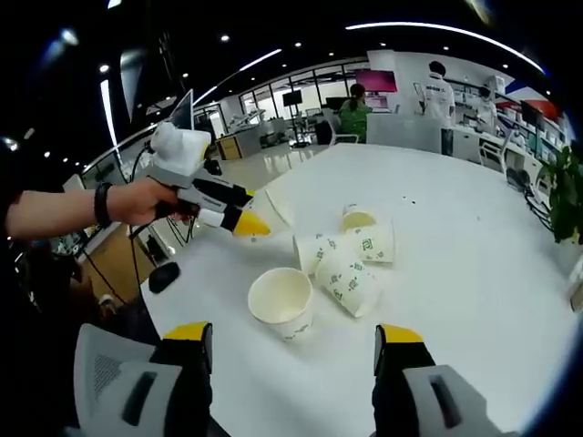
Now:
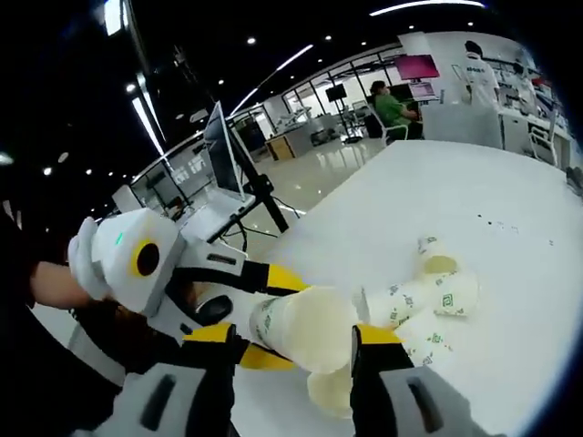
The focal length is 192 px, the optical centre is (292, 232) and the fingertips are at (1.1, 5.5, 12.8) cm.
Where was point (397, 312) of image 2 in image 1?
[323, 252]
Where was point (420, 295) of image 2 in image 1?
[342, 240]
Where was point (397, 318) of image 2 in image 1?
[323, 256]
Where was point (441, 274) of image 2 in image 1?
[360, 226]
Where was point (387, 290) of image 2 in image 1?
[313, 236]
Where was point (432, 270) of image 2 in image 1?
[352, 225]
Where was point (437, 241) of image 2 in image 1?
[357, 206]
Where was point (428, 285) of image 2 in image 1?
[349, 234]
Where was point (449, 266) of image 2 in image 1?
[367, 221]
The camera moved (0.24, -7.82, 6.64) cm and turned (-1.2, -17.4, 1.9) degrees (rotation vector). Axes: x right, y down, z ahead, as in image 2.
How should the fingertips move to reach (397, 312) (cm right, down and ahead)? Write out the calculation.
Same point in image 1: (323, 252)
Lens distortion: too large to triangulate
Depth: about 19.6 cm
Right of the camera: about 13.0 cm
Down from the camera: about 10.0 cm
From the fingertips = (right, down, depth) - fingertips = (13.0, 10.0, 19.6) - (1.1, 5.5, 12.8) = (11.9, 4.5, 6.8) cm
If I closed now, would that point be between the fingertips? no
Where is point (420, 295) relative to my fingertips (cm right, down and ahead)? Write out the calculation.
Same point in image 1: (342, 240)
Lens distortion: too large to triangulate
Depth: about 19.5 cm
Right of the camera: about 16.3 cm
Down from the camera: about 8.1 cm
From the fingertips = (right, down, depth) - fingertips = (16.3, 8.1, 19.5) - (1.1, 5.5, 12.8) = (15.2, 2.6, 6.7) cm
If I closed now, would that point be between the fingertips? no
